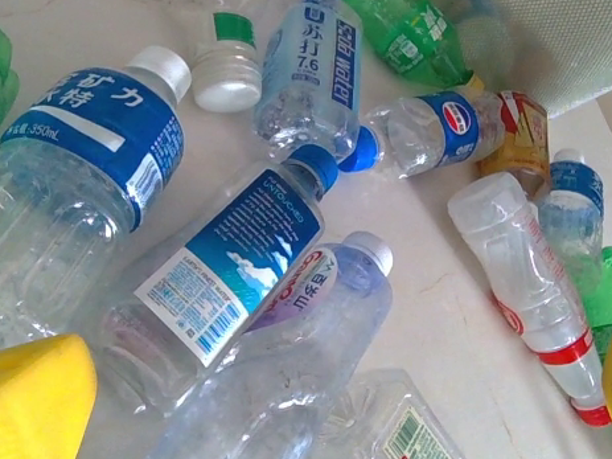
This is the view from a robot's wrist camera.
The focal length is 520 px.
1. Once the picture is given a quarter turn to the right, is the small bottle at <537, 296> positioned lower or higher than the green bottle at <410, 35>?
lower
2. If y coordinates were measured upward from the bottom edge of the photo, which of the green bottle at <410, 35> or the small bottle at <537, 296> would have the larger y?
the green bottle
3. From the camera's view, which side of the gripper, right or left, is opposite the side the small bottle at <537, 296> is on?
left
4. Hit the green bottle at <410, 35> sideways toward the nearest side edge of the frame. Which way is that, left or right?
right
